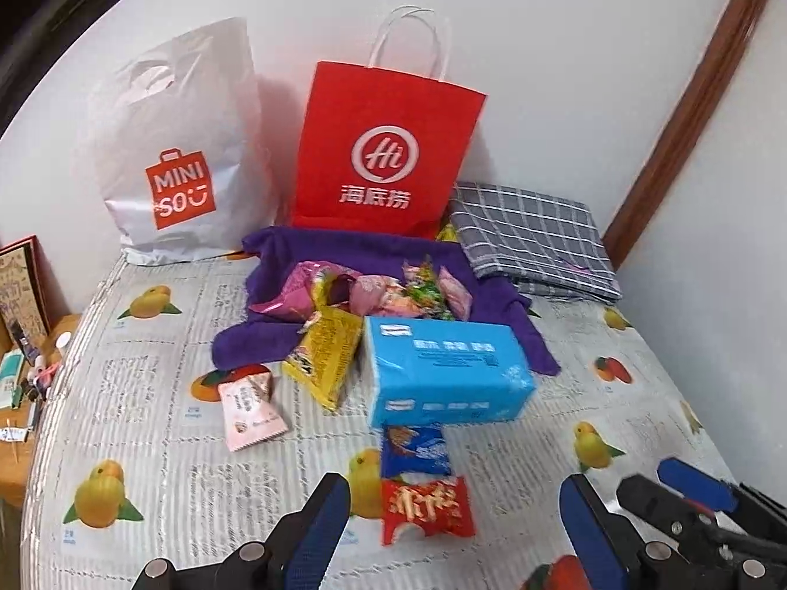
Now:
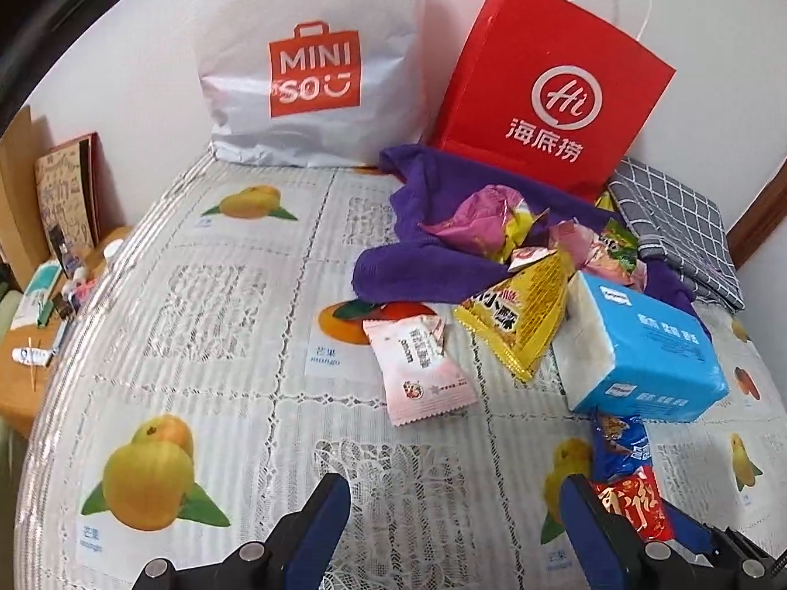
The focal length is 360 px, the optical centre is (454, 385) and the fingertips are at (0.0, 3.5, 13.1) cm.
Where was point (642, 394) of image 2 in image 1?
[427, 405]
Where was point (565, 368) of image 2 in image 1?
[365, 394]
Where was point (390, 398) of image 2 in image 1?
[228, 434]
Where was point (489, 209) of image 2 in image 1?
[299, 282]
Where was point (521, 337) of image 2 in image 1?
[317, 378]
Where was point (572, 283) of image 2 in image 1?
[364, 327]
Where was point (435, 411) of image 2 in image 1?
[255, 439]
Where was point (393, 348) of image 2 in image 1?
[231, 401]
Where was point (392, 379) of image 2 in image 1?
[229, 422]
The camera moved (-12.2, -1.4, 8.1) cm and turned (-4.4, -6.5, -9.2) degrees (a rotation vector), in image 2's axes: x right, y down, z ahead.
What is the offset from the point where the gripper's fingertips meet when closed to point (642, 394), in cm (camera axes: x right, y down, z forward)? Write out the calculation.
Same point in image 1: (427, 405)
Lens distortion: too large to triangulate
Depth ≈ 23.0 cm
Right of the camera ≈ 13.4 cm
Down from the camera ≈ 0.6 cm
Offset = (right, down, depth) − fingertips = (13.4, 0.6, 23.0) − (0.0, 3.5, 13.1) = (13.4, -2.9, 9.9) cm
Between the fingers? no
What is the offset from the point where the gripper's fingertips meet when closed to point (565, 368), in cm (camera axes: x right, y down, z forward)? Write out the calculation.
Same point in image 1: (365, 394)
Lens distortion: small
Without the rotation = (365, 394) rotated by (4.4, 6.5, 9.2) degrees = (409, 356)
Shift in x = 409 − 565 = -156 px
Pixels from centre = 409 − 454 = -45 px
Depth = (focal length × move right − pixels from centre × move ahead) ÷ shift = (360 × (-12.2) − (-45) × 8.1) ÷ (-156) = (-4392 − (-364.5)) ÷ (-156) = -4027.5 ÷ (-156) = 25.8 cm
Right of the camera ≈ 8.2 cm
Down from the camera ≈ -1.2 cm
Offset = (right, down, depth) − fingertips = (8.2, -1.2, 25.8) − (0.0, 3.5, 13.1) = (8.2, -4.7, 12.7) cm
Between the fingers? no
